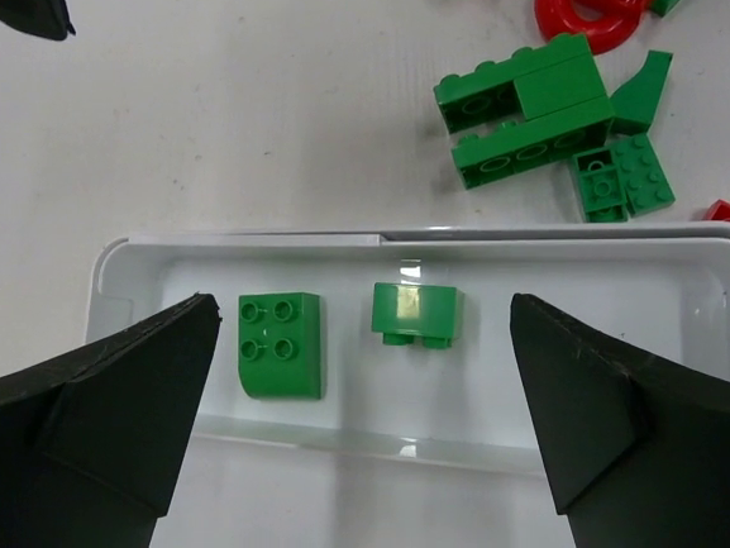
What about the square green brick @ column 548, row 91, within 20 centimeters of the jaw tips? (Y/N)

Y

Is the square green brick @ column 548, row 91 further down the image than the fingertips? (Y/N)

N

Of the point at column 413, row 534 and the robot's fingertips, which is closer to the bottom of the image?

the point at column 413, row 534

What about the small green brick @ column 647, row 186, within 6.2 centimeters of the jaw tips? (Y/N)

N

